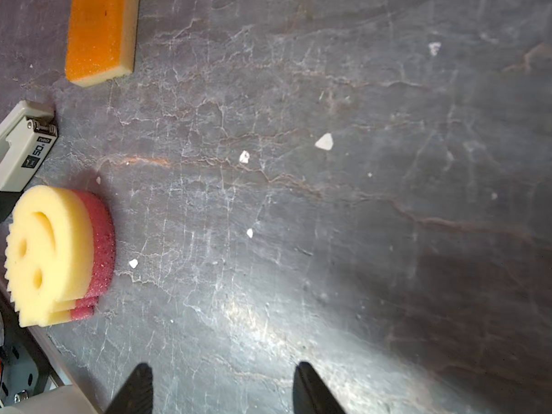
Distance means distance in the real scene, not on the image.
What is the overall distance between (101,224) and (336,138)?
0.592ft

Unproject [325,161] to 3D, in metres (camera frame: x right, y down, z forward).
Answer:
(0.024, -0.023, 0.171)

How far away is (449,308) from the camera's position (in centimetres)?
14.7

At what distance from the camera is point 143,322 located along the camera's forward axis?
210 millimetres

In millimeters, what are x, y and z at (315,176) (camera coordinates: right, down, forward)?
(19, -16, 173)

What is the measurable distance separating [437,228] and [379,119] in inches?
2.13

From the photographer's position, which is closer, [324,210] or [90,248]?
[324,210]

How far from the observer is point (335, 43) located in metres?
0.175

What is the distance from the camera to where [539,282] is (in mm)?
138

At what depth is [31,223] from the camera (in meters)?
0.213

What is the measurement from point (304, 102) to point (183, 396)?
0.187 meters

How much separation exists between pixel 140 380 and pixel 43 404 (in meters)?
0.210

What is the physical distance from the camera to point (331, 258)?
16.6cm

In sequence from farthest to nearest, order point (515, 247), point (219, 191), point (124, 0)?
point (124, 0) → point (219, 191) → point (515, 247)

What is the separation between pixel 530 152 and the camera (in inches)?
5.59

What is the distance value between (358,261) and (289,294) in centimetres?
4.0

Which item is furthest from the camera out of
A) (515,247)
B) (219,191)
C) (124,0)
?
(124,0)

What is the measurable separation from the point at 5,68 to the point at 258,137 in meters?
0.382

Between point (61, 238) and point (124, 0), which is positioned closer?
point (61, 238)

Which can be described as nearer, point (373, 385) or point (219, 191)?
point (373, 385)

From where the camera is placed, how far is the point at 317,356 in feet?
0.538

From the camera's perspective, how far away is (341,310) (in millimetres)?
162

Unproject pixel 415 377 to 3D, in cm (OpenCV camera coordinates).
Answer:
(5.9, 7.0, 14.9)
